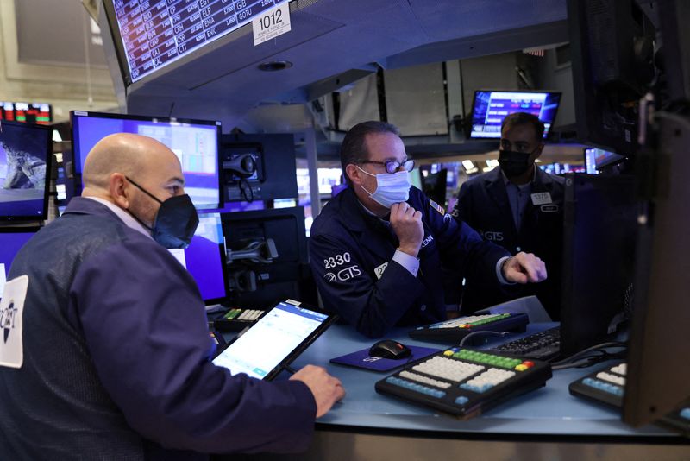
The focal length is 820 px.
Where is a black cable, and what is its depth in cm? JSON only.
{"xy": [588, 350], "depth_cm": 202.3}
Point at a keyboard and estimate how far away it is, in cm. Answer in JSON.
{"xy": [465, 380], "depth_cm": 183.4}
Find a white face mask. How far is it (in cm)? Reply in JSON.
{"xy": [390, 187], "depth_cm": 269.7}
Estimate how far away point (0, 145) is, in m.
2.46
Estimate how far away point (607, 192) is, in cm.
195.6
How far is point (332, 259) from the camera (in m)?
2.56
